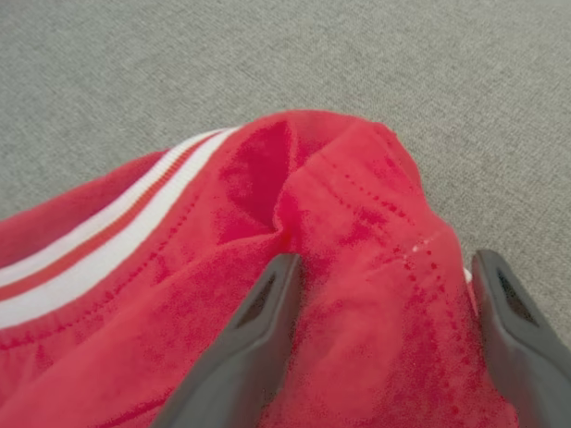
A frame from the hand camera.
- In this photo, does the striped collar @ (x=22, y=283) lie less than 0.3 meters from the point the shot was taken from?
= yes
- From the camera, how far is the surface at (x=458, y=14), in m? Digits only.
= 0.183
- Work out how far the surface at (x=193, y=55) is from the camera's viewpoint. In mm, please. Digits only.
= 193
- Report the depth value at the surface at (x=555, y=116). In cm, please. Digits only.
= 14.5
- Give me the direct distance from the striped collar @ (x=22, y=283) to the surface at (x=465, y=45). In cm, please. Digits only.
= 16.4
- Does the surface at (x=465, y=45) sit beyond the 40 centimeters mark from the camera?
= no
